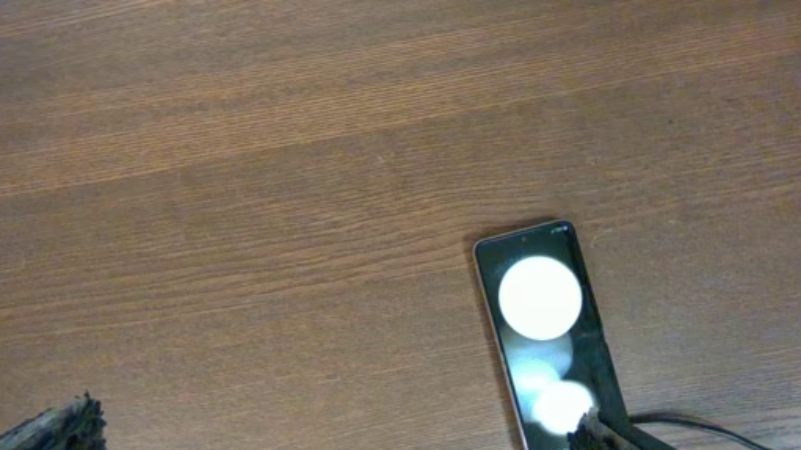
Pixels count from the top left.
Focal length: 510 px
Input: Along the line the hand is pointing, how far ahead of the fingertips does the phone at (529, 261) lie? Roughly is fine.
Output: 9 in
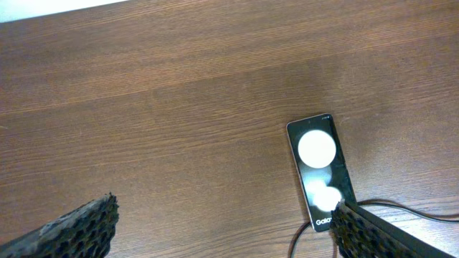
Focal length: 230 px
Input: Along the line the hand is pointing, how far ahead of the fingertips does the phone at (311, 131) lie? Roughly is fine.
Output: 9 in
